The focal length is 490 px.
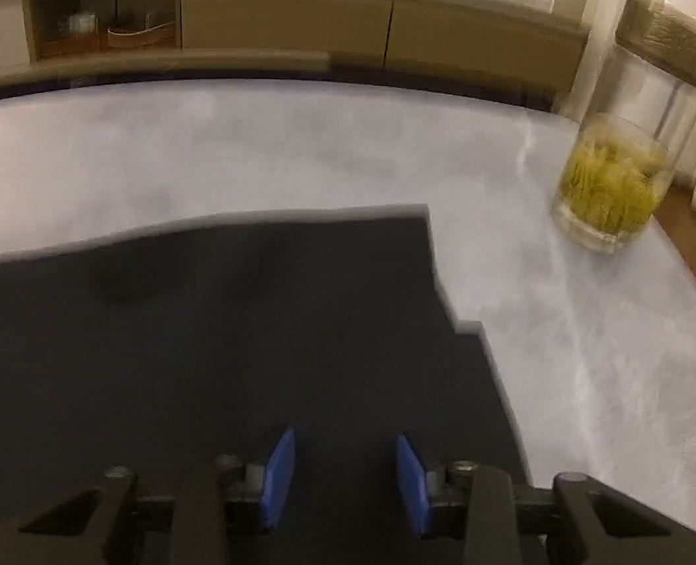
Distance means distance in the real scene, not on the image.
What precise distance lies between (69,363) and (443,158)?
0.25 metres

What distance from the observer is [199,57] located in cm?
128.7

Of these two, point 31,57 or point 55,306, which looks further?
point 31,57

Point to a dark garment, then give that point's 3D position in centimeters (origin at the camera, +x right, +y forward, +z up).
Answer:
[132,358], at (-8.5, 18.0, -2.8)

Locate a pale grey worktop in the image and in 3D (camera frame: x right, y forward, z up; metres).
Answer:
[277,147], at (-0.044, 0.306, 0.087)

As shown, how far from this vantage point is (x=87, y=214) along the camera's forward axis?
24.6cm

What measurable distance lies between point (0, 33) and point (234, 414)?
65.07 inches

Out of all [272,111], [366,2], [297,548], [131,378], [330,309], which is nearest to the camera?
[297,548]

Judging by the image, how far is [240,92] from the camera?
0.35 m

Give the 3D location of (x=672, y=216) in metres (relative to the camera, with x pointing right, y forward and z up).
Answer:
(1.022, 1.310, 0.238)

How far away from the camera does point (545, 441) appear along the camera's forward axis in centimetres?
17.8

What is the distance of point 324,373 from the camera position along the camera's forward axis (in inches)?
7.40

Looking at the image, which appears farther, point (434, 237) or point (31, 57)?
point (31, 57)

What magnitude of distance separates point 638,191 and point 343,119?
0.20 m

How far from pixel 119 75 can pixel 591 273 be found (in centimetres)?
162.4

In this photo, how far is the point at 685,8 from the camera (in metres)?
1.07

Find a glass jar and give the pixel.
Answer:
(611, 183)

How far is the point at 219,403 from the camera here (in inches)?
6.82

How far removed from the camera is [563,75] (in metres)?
1.34

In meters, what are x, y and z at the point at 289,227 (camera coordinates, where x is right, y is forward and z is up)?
(-0.029, 0.245, 0.028)
